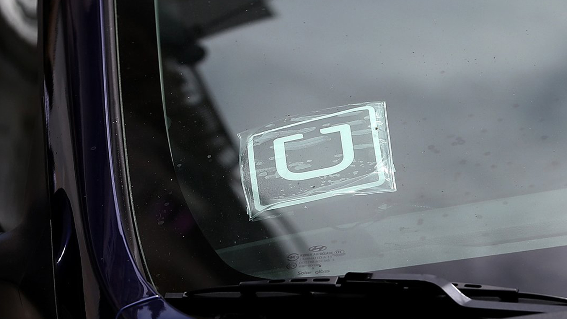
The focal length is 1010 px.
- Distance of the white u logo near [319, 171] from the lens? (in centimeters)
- Roughly 84.9 cm
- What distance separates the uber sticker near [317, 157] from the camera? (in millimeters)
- Roughly 852 mm
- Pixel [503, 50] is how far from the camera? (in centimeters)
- Roughly 84.2 cm
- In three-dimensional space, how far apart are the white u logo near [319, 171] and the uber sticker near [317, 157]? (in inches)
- Roughly 0.5 in
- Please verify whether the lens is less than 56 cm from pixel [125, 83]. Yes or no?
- No
